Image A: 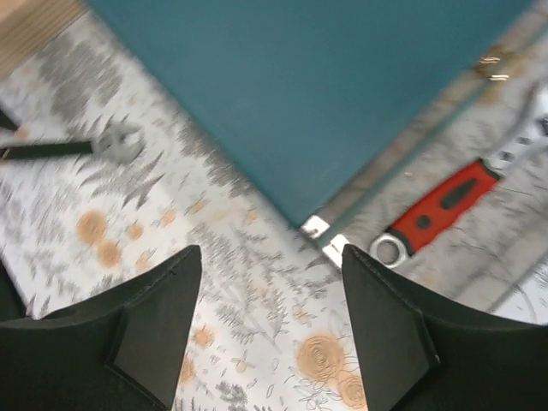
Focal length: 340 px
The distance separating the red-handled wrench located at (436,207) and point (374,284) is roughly 22.9 centimeters.
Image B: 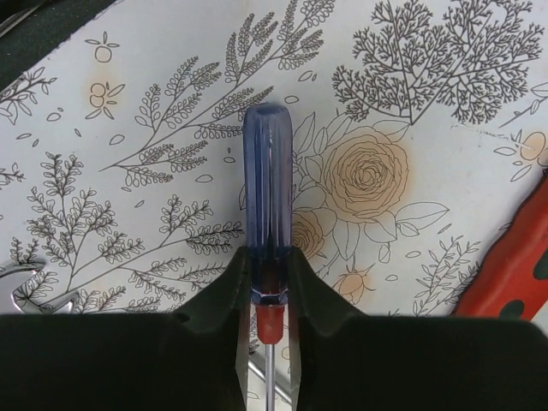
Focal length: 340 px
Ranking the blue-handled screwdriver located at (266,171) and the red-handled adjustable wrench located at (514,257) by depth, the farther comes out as the red-handled adjustable wrench.
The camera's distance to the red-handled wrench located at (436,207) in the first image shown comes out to 29.6 centimeters.
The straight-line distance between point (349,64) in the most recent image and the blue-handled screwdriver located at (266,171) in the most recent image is 5.3 centimeters.
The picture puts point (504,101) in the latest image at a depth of 14.1 centimeters.
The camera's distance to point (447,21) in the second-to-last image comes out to 18.3 centimeters.
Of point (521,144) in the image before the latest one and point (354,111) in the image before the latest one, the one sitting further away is point (521,144) in the image before the latest one.
